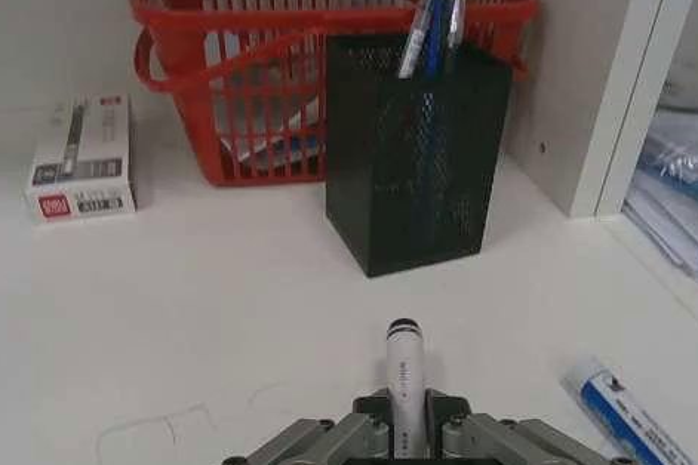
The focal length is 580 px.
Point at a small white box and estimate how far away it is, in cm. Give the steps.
Pixel: (79, 178)
Edge pixels: (34, 160), (129, 156)
Size in pixels = √((129 − 34)² + (160 − 156)²) = 95 px
True size ≈ 5.7 cm
Distance = focal length × true size ÷ size in pixels = 580 × 5.7 ÷ 95 = 34.8 cm
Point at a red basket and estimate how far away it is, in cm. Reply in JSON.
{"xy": [236, 25], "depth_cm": 30.5}
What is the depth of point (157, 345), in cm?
27.0
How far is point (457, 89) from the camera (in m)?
0.268
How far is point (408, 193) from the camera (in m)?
0.293
